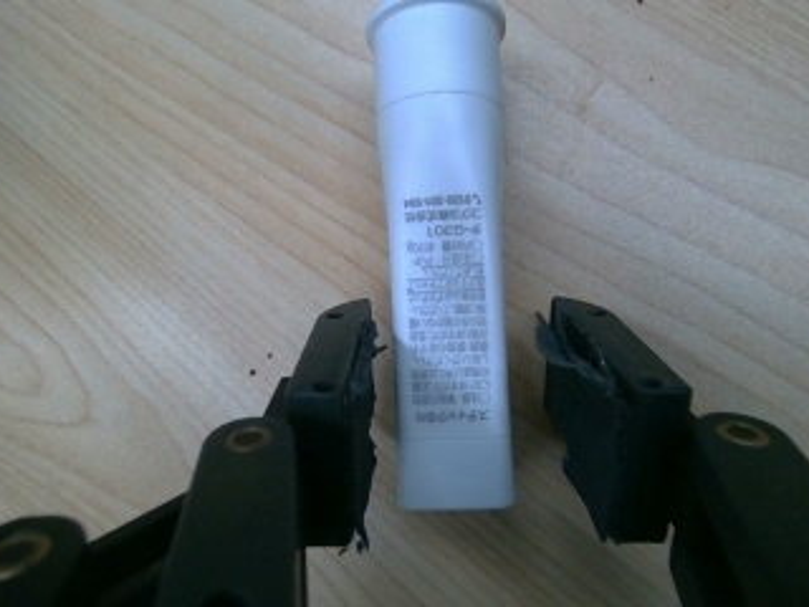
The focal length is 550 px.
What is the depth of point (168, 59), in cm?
12.6
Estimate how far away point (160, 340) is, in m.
0.12
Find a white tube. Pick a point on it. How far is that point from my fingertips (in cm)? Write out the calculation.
Where the fingertips would meet: pixel (457, 335), depth ≈ 11.2 cm
White tube: pixel (443, 254), depth ≈ 9.2 cm
Ahead = object depth − fingertip depth = 9.2 − 11.2 = -2.0 cm
Right of the fingertips ≈ -0.4 cm
Down from the fingertips ≈ -1.5 cm
Straight-line distance = √(ahead² + right² + down²) = √((-2.0)² + (-0.4)² + (-1.5)²) = 2.5 cm
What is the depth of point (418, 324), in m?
0.09
